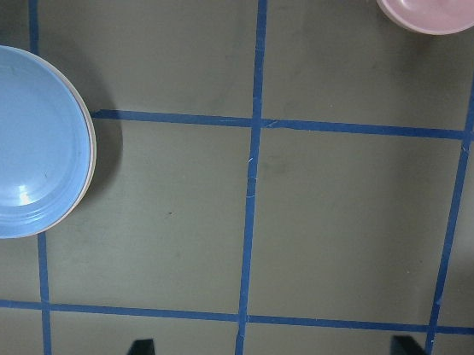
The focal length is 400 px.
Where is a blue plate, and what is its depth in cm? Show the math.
Pixel: (29, 127)
Opposite edges: (30, 54), (30, 234)
Apparent size = 234 - 54 = 180 px
True size: about 19.0 cm
Depth = focal length * true size / apparent size = 400 * 19.0 / 180 = 42.2 cm
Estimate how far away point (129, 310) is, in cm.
49.8
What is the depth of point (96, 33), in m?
0.428
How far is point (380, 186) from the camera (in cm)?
45.8
